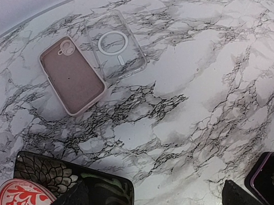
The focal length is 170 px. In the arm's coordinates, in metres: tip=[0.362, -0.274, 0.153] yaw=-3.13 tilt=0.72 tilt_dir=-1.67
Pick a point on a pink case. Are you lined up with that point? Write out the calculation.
Pink case: at (72, 75)
Where the gripper would land if lowered vertically: (146, 170)
Error right in the picture ≈ -0.123 m
Error up in the picture ≈ 0.148 m
Picture right, in the arm's axes = (cos(yaw), sin(yaw)) = (cos(-3.13), sin(-3.13)) = (-1.000, -0.012)
Picture up, in the arm's axes = (-sin(yaw), cos(yaw)) = (0.012, -1.000)
Move = error right × picture right + error up × picture up = -0.123 × (-1.000, -0.012) + 0.148 × (0.012, -1.000) = (0.125, -0.147) m
New position = tip + move = (0.362, -0.274) + (0.125, -0.147) = (0.487, -0.421) m
Length of the move = √(0.125² + (-0.147)²) = 0.193 m
Lined up (within 0.02 m)? 0.193 ≥ 0.02, so no
